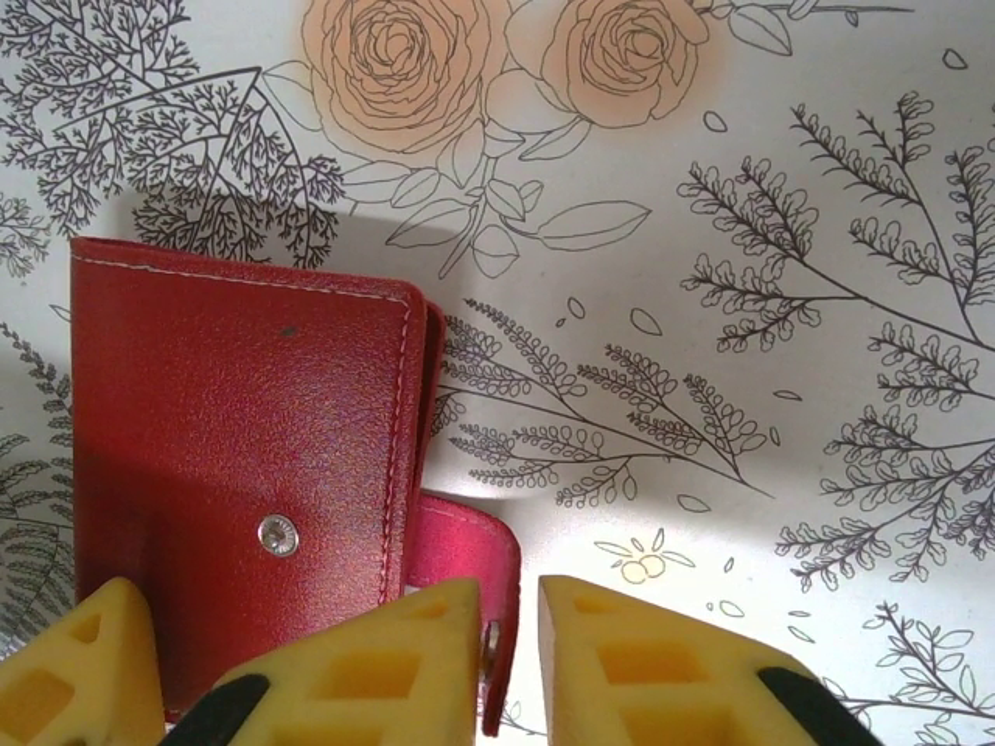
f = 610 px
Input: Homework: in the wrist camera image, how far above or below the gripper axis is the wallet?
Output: up: 2.0cm
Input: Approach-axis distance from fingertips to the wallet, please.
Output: 2.9cm
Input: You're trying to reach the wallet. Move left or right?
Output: left
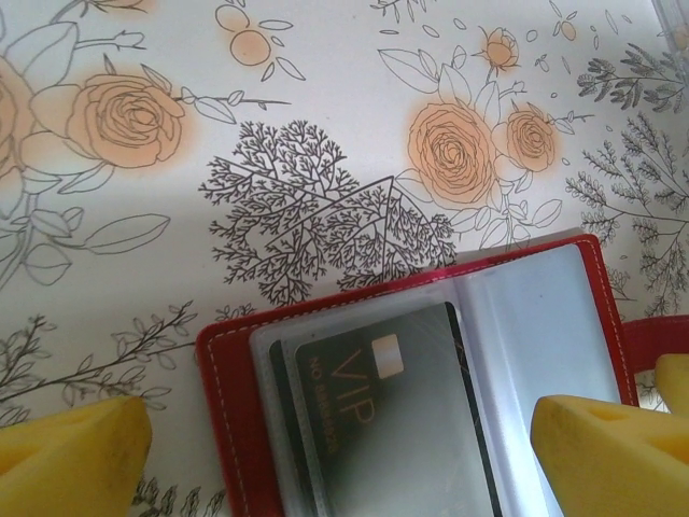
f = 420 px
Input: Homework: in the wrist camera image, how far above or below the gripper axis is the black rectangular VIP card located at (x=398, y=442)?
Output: down: 2.6cm
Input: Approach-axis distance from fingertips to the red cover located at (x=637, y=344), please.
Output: 6.8cm
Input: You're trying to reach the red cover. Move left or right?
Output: right
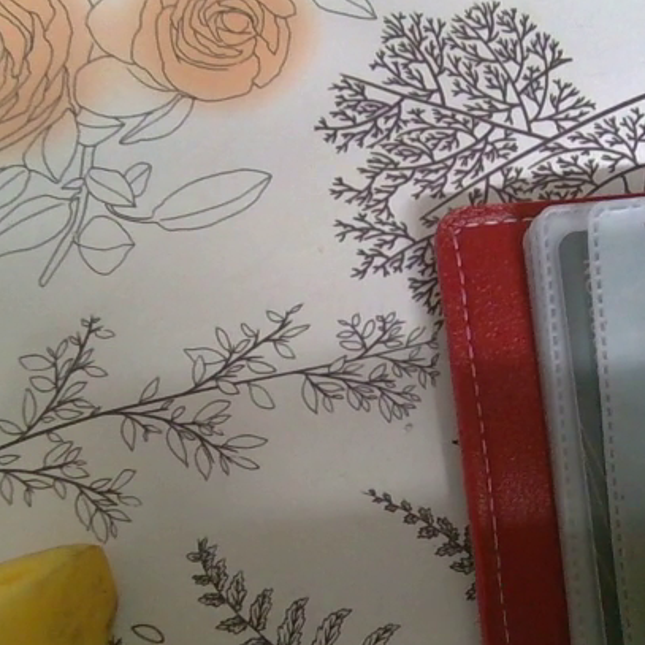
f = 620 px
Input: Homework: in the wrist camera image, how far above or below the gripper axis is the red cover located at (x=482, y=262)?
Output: up: 4.1cm
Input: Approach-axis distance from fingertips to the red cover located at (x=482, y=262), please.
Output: 2.3cm
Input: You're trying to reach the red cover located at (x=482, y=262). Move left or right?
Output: right
